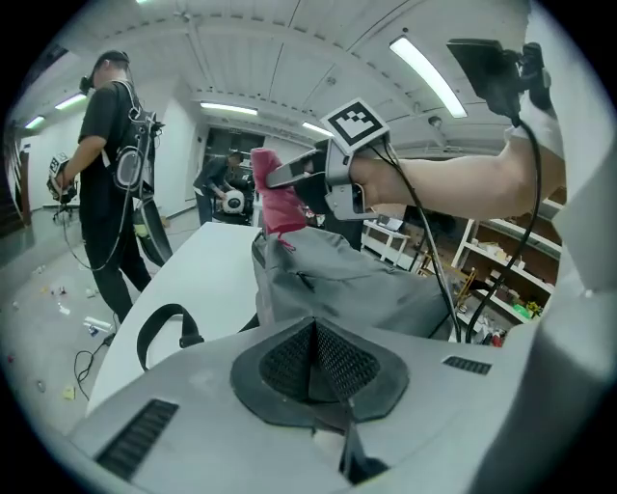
Of the pair the spot at (283, 157) and the spot at (203, 248), the one farther out is the spot at (283, 157).
Of the spot at (234, 132) and the spot at (253, 305), the one nearer the lens is the spot at (253, 305).
The spot at (321, 221) appears at a camera distance of 269 centimetres.
Measured from the camera, the spot at (237, 171) is 414 centimetres away.
The distance between the camera and the spot at (272, 124) comes out to 317 centimetres.
